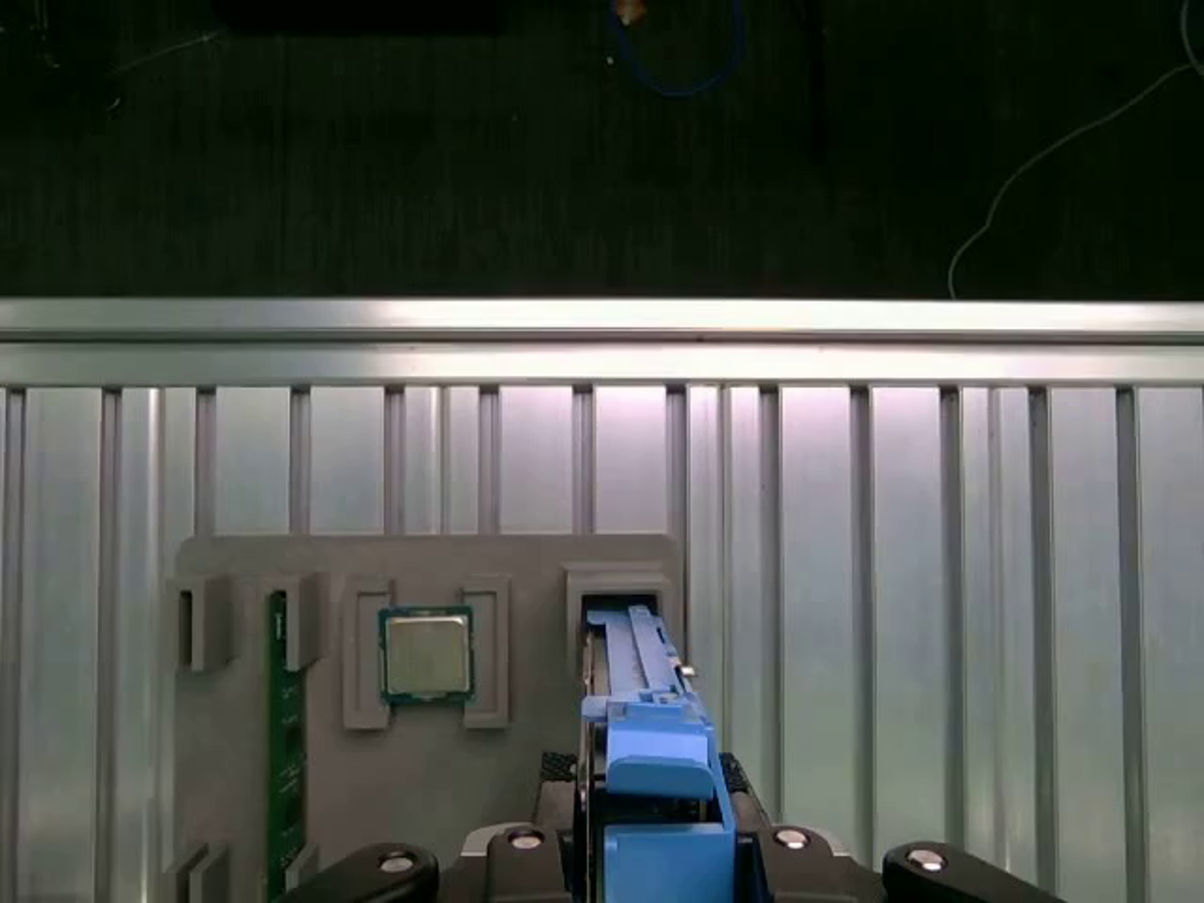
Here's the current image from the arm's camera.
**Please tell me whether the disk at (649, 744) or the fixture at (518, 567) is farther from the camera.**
The fixture

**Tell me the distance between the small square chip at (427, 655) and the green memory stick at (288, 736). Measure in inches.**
2.5 inches

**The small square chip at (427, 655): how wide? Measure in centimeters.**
3.6 centimeters

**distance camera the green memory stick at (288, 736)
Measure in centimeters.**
28.7 centimeters

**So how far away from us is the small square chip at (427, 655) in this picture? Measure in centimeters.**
28.9 centimeters

